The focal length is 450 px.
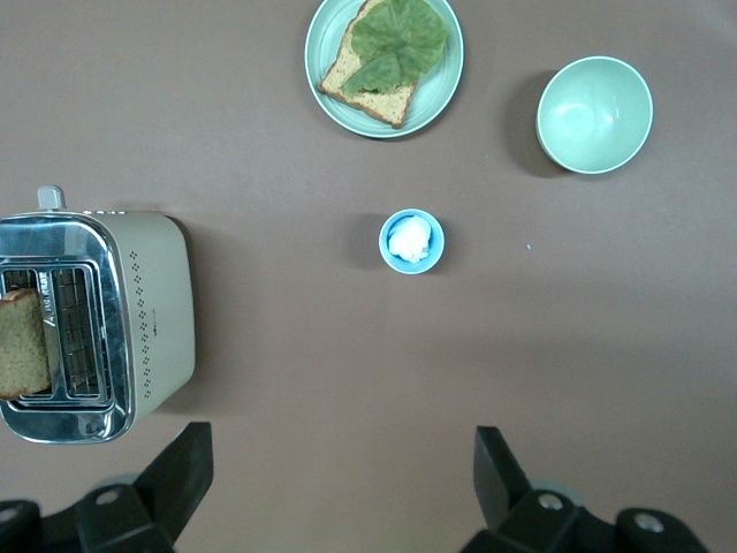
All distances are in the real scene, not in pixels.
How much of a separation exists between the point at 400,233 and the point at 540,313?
0.229 metres

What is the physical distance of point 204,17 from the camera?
1.897 feet

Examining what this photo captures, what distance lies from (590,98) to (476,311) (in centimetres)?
30.7

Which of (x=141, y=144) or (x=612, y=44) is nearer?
(x=612, y=44)

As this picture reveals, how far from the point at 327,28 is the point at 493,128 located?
248mm

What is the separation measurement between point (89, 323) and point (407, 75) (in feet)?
1.525

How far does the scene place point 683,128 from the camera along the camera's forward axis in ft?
1.877

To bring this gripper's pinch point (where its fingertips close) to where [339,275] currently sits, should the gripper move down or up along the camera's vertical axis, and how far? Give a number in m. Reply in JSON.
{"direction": "up", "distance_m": 0.070}

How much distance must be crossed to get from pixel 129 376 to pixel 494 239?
1.550ft

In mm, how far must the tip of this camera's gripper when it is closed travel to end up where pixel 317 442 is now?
528

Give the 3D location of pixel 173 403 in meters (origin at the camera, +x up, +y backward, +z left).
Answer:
(-0.181, -0.659, 0.295)

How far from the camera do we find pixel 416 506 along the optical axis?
66.4 centimetres

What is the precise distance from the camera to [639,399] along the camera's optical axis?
2.054 feet

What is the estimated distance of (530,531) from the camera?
96mm

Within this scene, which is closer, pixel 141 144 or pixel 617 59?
pixel 617 59

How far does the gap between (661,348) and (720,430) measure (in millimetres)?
150

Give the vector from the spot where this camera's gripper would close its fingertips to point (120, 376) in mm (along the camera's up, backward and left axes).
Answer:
(-39, -310, 259)

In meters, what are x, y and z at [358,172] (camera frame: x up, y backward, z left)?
(0.147, -0.599, 0.018)

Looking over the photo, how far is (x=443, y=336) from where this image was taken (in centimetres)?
62.6

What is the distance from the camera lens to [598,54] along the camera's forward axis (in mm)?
564

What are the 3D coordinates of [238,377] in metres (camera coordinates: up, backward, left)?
(-0.139, -0.648, 0.194)

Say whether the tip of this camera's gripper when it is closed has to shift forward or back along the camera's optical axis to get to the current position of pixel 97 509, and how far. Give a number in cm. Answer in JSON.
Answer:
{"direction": "back", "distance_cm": 6.2}

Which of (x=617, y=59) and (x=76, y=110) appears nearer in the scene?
(x=617, y=59)

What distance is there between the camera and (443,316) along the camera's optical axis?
62.2 centimetres

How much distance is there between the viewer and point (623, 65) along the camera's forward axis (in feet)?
1.693
